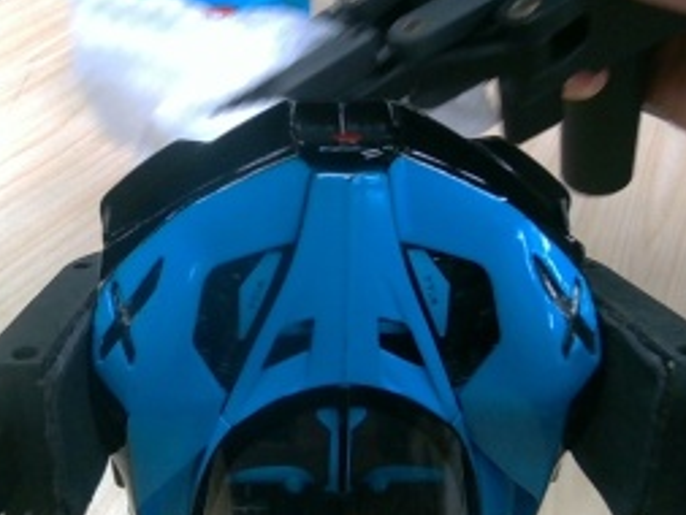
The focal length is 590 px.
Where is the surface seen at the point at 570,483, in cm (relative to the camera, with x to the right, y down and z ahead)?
(8.8, 8.9, 24.3)

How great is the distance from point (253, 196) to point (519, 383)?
0.126 ft

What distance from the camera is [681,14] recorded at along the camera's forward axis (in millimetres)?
135

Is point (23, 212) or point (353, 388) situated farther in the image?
point (23, 212)

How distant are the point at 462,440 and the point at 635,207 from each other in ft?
1.127

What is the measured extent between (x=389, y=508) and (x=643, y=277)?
30.4cm

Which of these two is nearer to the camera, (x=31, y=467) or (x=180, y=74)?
(x=31, y=467)

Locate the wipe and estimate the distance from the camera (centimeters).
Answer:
(147,50), 12.3 centimeters

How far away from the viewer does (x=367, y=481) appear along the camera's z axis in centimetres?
7.0

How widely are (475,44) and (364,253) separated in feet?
0.260

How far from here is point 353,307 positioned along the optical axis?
6.6 centimetres

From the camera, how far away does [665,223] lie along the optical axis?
0.368 m

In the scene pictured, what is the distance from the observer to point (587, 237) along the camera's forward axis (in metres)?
0.342

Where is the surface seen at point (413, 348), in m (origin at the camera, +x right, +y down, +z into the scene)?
(0.008, 0.010, 0.068)

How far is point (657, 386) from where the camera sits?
0.227 ft

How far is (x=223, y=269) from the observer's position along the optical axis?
66mm

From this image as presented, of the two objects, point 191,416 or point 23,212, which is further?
point 23,212

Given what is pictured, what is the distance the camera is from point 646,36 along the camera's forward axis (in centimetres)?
13.5
